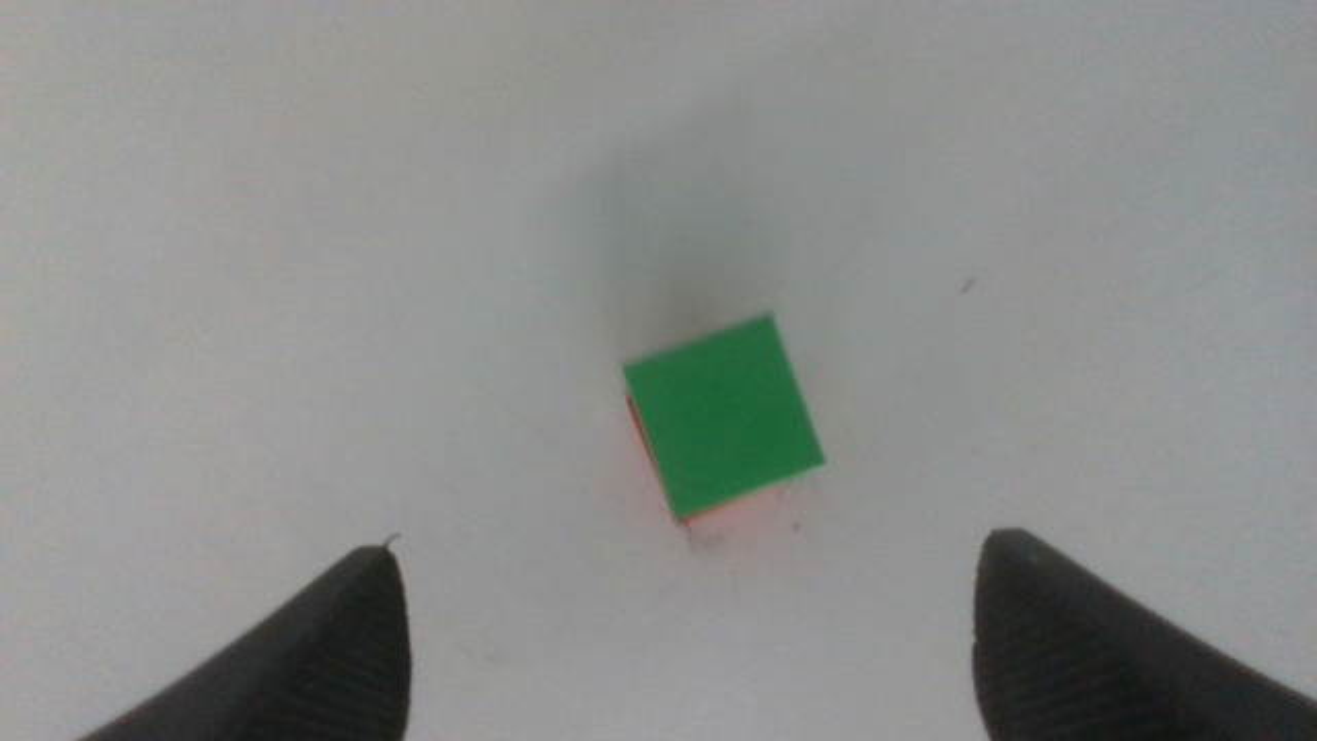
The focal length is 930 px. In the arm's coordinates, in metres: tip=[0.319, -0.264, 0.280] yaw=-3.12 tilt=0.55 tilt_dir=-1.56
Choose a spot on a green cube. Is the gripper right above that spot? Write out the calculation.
Green cube: at (715, 394)
Where the gripper would land: (682, 553)
Gap right in the image ≈ 0.011 m
Gap up in the image ≈ 0.049 m
Image right, in the arm's axes = (cos(yaw), sin(yaw)) = (cos(-3.12), sin(-3.12)) = (-1.000, -0.022)
Image up, in the arm's axes = (-sin(yaw), cos(yaw)) = (0.022, -1.000)
Move = gap right × image right + gap up × image up = 0.011 × (-1.000, -0.022) + 0.049 × (0.022, -1.000) = (-0.010, -0.049) m
New position = tip + move = (0.319, -0.264) + (-0.010, -0.049) = (0.309, -0.313) m
Length of the move = √((-0.010)² + (-0.049)²) = 0.050 m
Lined up (within 0.02 m)? 0.050 ≥ 0.02, so no
